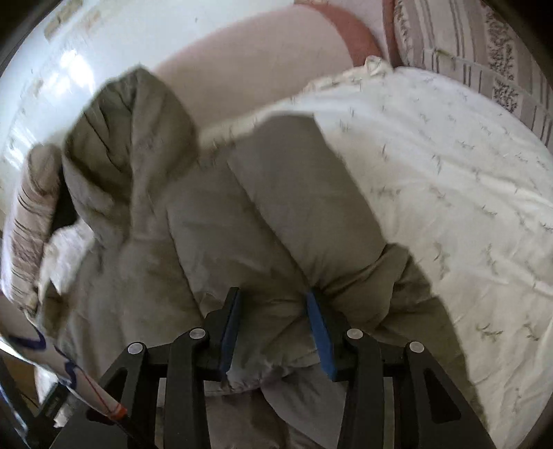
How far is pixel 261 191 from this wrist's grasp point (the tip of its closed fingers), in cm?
6.8

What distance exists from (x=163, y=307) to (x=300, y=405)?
0.401ft

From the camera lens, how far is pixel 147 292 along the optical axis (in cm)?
16.3

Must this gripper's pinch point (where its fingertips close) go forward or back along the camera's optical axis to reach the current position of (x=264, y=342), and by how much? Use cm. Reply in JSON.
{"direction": "back", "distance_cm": 2.7}

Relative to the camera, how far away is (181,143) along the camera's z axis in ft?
0.817

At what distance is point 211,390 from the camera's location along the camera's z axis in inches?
3.78

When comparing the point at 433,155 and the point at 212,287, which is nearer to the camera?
the point at 212,287

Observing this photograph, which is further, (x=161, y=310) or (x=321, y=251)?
(x=161, y=310)

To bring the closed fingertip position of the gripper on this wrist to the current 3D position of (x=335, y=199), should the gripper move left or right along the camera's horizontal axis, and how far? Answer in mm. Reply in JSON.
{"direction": "right", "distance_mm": 33}

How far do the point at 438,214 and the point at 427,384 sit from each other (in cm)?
12.9

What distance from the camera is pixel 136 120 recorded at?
0.741ft

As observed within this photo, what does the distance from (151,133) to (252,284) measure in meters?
0.258

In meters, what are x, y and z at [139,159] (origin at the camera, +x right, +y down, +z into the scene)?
(-0.188, -0.112, 0.241)

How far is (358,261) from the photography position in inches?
3.89

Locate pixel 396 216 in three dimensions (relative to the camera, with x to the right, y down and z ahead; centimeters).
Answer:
(9.5, -1.7, 14.3)

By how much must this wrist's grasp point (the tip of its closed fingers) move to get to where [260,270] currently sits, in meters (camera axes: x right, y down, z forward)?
(-0.008, -0.019, -0.011)

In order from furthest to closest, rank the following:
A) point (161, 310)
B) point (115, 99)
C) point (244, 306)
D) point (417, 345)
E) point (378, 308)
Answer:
1. point (115, 99)
2. point (161, 310)
3. point (244, 306)
4. point (378, 308)
5. point (417, 345)

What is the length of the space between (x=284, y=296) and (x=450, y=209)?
0.473 feet

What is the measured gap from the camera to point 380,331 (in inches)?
3.54

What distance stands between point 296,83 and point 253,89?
0.081 metres

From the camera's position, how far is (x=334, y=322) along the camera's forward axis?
0.080 meters

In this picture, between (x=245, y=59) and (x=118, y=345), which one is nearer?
(x=118, y=345)

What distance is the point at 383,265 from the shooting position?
0.313 ft

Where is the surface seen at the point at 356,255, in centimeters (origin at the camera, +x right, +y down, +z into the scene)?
(4.1, 0.8, 10.0)

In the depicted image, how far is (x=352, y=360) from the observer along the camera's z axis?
0.063 metres

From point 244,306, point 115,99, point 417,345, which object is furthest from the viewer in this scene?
point 115,99

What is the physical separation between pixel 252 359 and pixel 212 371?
4.5cm
